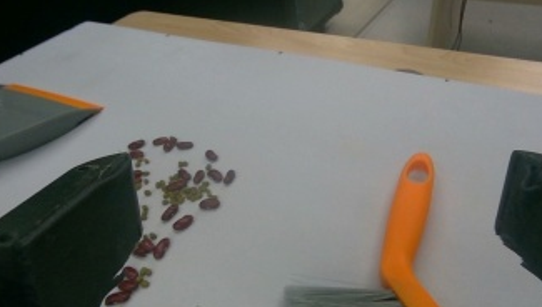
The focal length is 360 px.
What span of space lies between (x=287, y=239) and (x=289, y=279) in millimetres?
31

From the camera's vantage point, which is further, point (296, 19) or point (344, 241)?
point (296, 19)

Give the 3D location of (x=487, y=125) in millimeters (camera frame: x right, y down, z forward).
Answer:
(188, -24, 304)

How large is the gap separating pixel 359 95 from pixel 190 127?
17.3 cm

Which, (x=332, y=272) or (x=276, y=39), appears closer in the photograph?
(x=332, y=272)

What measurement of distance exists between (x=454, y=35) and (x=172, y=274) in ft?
4.914

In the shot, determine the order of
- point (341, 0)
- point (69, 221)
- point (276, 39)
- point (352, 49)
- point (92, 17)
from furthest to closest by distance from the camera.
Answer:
point (341, 0) → point (92, 17) → point (276, 39) → point (352, 49) → point (69, 221)

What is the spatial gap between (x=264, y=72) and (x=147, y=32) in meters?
0.253

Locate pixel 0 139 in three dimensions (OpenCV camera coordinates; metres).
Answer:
(-0.251, -0.013, 0.350)

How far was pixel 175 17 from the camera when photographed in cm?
65.3

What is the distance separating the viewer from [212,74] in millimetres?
447

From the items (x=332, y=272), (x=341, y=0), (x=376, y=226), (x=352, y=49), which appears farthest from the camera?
(x=341, y=0)

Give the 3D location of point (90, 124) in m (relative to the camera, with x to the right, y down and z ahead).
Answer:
(-0.194, -0.031, 0.404)

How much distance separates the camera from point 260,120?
360 millimetres

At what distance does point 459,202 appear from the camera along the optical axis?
24.9 cm

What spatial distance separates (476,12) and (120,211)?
156.3 centimetres

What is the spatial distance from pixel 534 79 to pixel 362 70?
0.176 m

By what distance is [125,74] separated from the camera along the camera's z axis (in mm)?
482

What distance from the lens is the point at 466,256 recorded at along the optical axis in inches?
8.59

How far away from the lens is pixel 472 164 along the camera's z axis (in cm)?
27.3

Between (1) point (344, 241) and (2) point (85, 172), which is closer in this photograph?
(2) point (85, 172)

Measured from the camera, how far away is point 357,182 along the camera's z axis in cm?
28.0

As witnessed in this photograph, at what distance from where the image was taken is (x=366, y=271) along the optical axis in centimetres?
22.3
